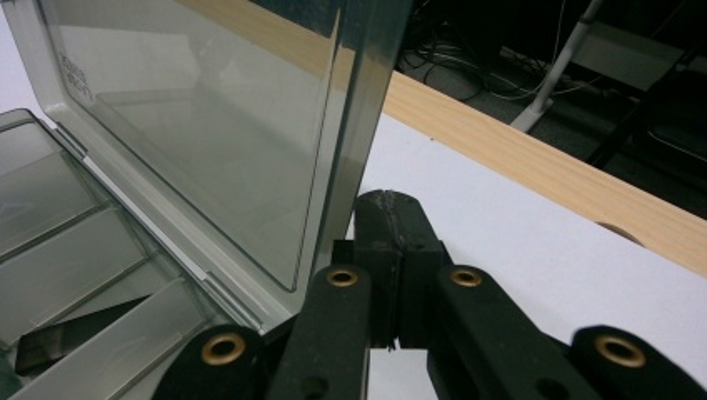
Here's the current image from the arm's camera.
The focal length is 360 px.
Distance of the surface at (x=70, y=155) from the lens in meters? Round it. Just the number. 0.17
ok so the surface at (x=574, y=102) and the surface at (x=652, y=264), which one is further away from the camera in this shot surface at (x=574, y=102)
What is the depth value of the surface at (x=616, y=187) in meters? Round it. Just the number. 0.30
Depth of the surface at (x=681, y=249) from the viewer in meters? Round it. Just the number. 0.26
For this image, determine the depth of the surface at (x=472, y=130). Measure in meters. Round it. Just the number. 0.33
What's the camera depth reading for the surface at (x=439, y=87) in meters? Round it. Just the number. 1.57
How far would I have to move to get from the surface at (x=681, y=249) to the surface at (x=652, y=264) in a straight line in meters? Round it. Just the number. 0.07
